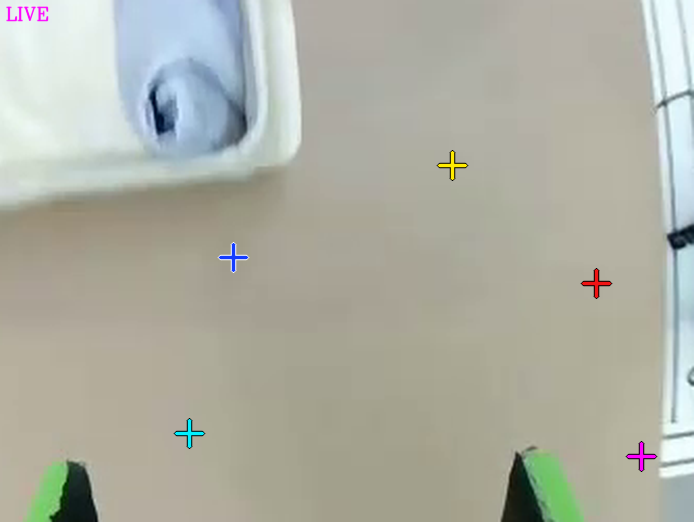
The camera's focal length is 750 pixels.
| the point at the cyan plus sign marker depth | 55.6 centimeters |
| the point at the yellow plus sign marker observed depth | 53.5 centimeters |
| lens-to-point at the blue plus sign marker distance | 54.1 centimeters |
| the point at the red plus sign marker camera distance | 54.4 centimeters |
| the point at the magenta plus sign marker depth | 55.8 centimeters |
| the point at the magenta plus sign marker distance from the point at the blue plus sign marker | 35.6 centimeters |
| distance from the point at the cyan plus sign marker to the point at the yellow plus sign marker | 28.0 centimeters |
